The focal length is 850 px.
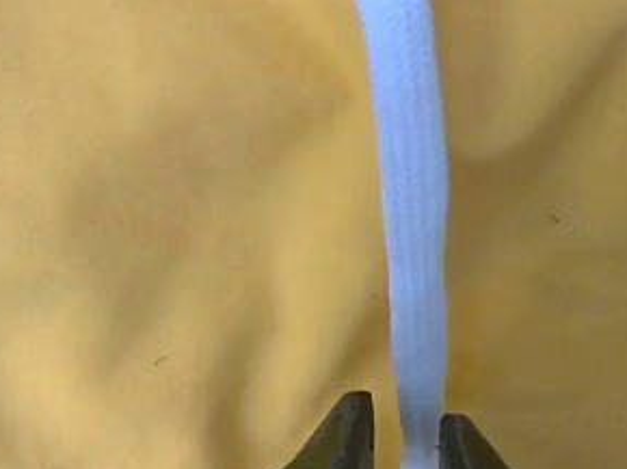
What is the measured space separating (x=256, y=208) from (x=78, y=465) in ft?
0.18

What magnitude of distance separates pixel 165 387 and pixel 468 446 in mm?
53

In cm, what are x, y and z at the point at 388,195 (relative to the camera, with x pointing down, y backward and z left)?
(-0.6, -13.0, -1.2)

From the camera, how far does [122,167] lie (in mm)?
126

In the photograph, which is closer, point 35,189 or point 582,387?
point 35,189

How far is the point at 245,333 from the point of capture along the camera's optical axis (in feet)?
0.47

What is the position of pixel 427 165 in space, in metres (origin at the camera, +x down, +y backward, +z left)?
(-0.010, -0.127, -0.017)

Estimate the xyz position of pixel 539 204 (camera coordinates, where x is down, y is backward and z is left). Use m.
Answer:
(-0.005, -0.137, -0.037)

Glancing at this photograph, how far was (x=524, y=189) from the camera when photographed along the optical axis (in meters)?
0.14

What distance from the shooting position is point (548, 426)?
152mm

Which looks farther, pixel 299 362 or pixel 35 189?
pixel 299 362

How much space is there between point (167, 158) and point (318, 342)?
0.04 metres

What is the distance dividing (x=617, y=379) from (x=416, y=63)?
0.07m

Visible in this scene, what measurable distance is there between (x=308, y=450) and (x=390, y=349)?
3.7 centimetres

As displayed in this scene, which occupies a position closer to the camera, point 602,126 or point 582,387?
point 602,126

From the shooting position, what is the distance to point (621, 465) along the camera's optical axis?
15.1 centimetres

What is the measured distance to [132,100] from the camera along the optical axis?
123 mm

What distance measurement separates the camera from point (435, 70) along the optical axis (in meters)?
0.12

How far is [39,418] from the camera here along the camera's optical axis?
0.14 meters

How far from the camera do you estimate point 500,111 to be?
0.418ft

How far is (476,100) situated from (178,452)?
0.08 metres
